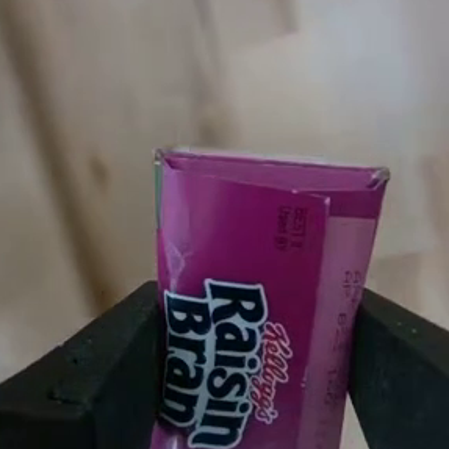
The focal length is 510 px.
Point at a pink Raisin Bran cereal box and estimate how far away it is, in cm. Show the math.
Pixel: (266, 227)
Endpoints: (165, 321), (351, 329)
Size in the image = sqrt((351 - 165)^2 + (329 - 321)^2) = 186 px
Physical size: about 3.4 cm
Depth = focal length * physical size / size in the image = 510 * 3.4 / 186 = 9.3 cm
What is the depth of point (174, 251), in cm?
9.0
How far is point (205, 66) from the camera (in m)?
0.274
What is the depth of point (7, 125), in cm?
25.0
